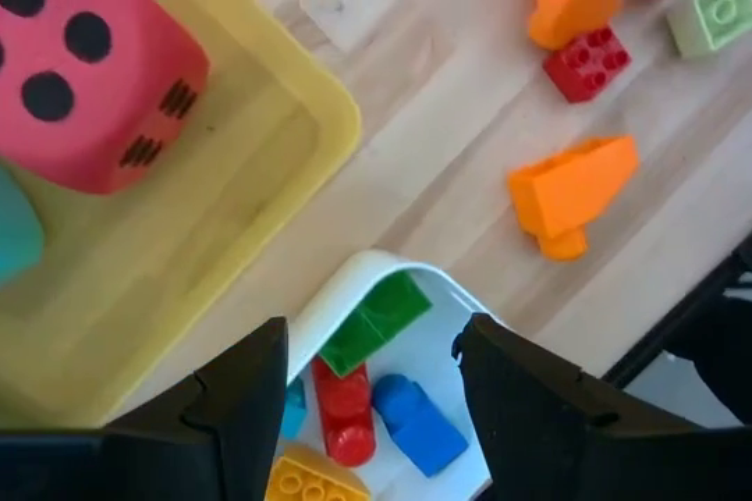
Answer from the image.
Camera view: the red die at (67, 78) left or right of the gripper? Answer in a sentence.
The lateral correction needed for the red die at (67, 78) is to the left.
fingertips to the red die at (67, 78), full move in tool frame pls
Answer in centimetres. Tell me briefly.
Move the gripper 10.4cm left, 6.0cm up and 7.3cm forward.
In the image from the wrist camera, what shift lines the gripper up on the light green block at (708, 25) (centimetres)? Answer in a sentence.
The alignment correction needed for the light green block at (708, 25) in the end effector's frame is 19.8cm right and 9.0cm up.
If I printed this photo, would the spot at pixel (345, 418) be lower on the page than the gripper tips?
Yes.
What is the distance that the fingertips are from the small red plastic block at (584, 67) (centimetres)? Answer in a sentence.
The gap between the jaw tips and the small red plastic block at (584, 67) is about 22.4cm.
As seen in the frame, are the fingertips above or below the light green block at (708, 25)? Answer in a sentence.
In the frame, the fingertips are below the light green block at (708, 25).
